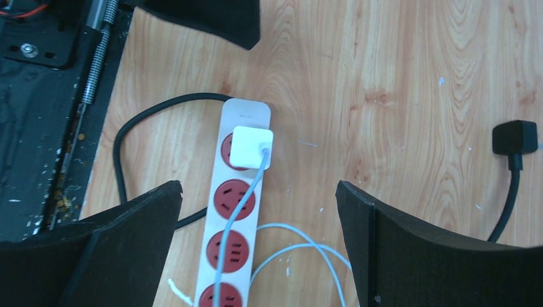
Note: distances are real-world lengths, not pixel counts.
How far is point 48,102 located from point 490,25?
1.668 ft

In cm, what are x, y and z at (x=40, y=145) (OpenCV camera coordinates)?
(-23.0, -0.6, 27.4)

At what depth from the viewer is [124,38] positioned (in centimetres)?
31.4

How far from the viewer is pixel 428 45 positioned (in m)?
0.321

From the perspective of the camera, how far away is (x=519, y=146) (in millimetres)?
280

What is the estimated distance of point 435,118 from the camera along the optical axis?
1.015ft

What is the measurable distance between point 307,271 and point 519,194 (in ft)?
0.829

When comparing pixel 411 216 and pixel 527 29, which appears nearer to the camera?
pixel 411 216

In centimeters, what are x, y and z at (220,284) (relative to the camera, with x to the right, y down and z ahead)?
(-4.1, 11.4, 23.4)

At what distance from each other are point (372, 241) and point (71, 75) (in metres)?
0.327

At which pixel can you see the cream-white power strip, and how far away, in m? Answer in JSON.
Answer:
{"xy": [246, 112], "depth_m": 0.258}

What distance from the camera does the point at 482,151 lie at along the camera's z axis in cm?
30.8

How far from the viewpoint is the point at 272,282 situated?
0.893 feet

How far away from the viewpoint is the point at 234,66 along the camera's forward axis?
301mm

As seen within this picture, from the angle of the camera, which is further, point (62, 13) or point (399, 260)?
point (62, 13)

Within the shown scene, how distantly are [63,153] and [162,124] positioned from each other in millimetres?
106

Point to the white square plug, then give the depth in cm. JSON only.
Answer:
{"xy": [252, 147], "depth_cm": 22.0}

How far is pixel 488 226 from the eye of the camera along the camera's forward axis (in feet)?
0.972

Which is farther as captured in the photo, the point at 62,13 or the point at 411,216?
the point at 62,13
